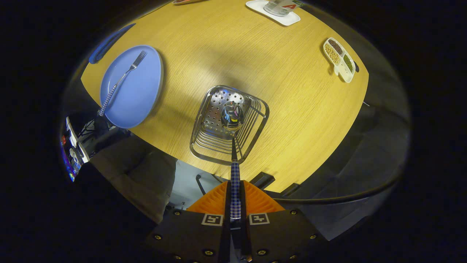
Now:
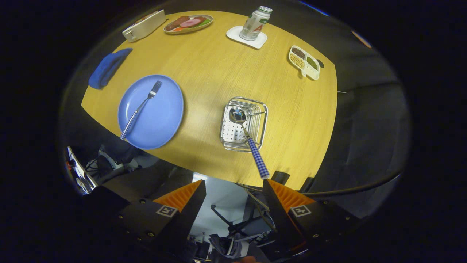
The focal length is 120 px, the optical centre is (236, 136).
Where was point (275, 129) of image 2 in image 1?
[275, 128]
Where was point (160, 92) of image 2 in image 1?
[142, 64]
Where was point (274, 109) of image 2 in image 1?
[284, 102]
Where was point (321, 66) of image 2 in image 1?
[357, 70]
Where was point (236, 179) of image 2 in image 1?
[214, 170]
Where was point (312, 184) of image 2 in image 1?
[296, 190]
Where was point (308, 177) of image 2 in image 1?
[293, 183]
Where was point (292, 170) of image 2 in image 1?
[280, 174]
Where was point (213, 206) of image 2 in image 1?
[198, 176]
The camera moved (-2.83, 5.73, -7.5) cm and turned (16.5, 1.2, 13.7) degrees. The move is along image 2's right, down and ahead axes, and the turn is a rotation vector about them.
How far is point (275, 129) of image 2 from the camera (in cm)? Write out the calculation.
Same point in image 1: (275, 128)
Lens distortion: small
Without the rotation = (275, 128) rotated by (-16.5, -1.2, -13.7) degrees = (274, 154)
Disparity in y = 154 - 129 = 25 px
Pixels from centre = 154 - 136 = 18 px
Depth = (focal length * move down - pixels from centre * move ahead) / disparity = (120 * 5.73 - 18 * (-7.5)) / 25 = (687.6 - (-135)) / 25 = 822.6 / 25 = 32.9 cm
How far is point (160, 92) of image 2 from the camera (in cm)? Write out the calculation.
Same point in image 1: (142, 64)
Lens distortion: too large to triangulate
Depth ~ 25.0 cm
